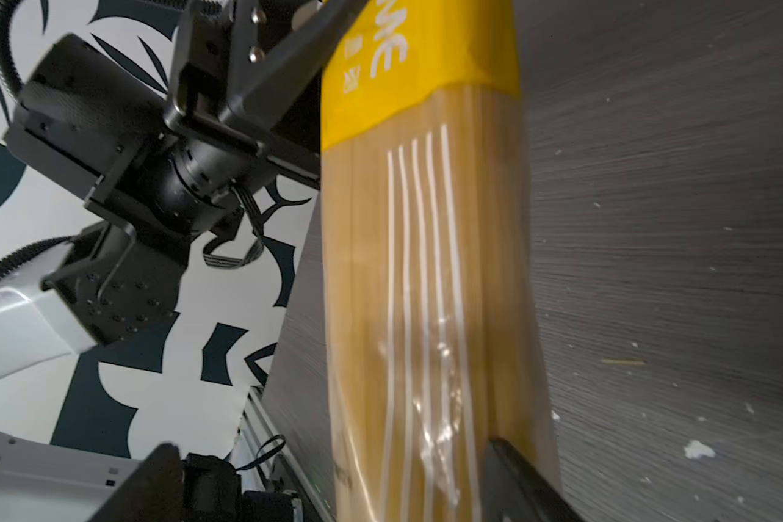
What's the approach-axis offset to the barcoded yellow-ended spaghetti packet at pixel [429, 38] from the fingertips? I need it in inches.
2.7
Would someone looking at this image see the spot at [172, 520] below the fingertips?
yes
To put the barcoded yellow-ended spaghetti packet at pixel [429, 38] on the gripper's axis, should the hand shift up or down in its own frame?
up
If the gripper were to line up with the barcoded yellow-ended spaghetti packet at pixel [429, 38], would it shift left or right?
right
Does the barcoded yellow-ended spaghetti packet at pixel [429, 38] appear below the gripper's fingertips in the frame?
no
